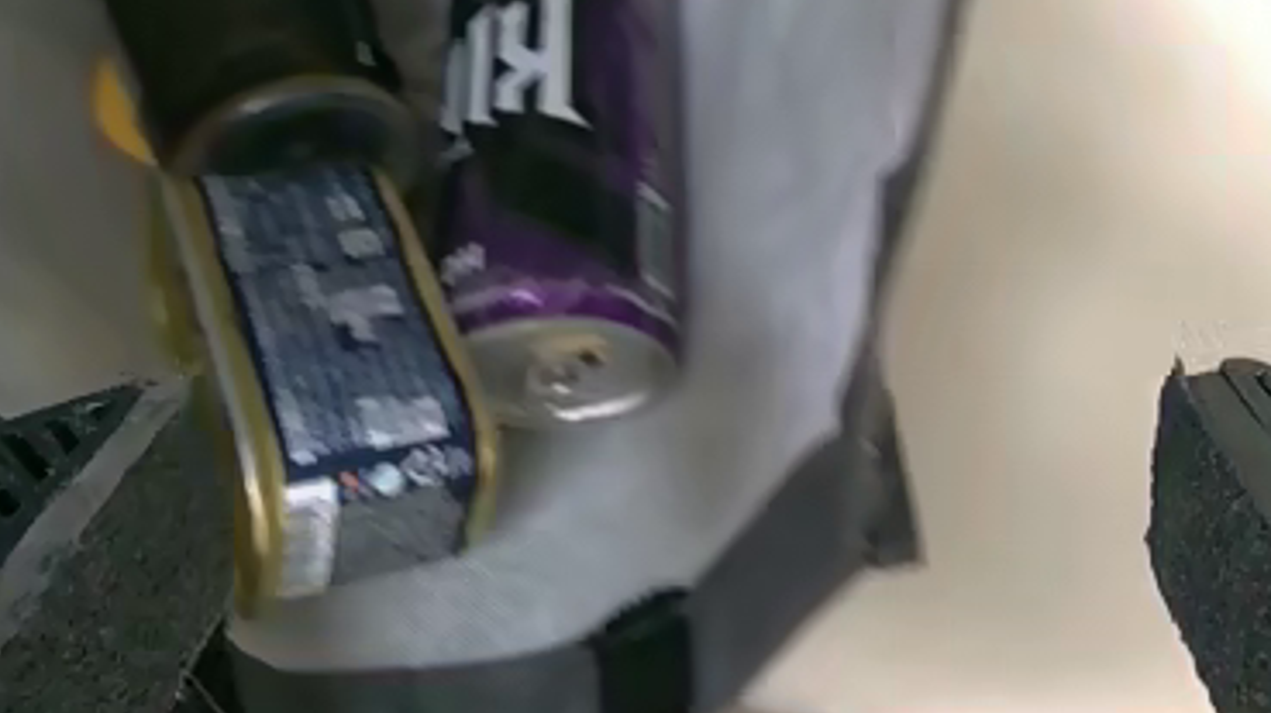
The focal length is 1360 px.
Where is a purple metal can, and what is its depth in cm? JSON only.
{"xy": [559, 235], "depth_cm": 29.0}
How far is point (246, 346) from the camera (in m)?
0.272
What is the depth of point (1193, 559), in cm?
10.8
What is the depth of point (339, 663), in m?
0.293
